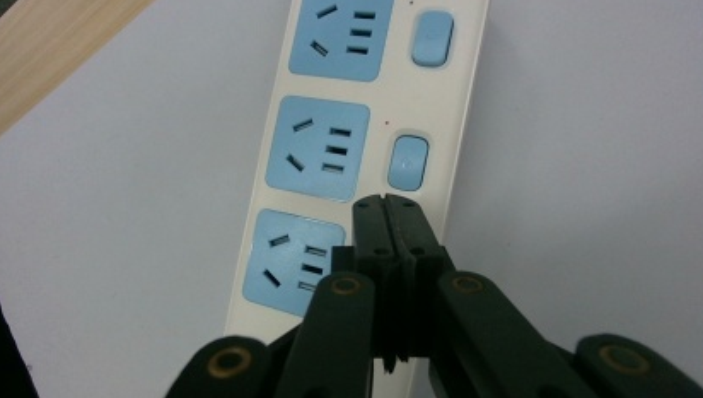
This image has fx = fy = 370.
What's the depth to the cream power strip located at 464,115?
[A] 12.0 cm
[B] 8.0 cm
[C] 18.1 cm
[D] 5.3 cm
[A] 12.0 cm
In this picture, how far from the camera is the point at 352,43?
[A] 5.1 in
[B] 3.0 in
[A] 5.1 in
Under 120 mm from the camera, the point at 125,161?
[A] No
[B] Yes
[A] No
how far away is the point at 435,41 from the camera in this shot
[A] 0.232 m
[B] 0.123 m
[B] 0.123 m
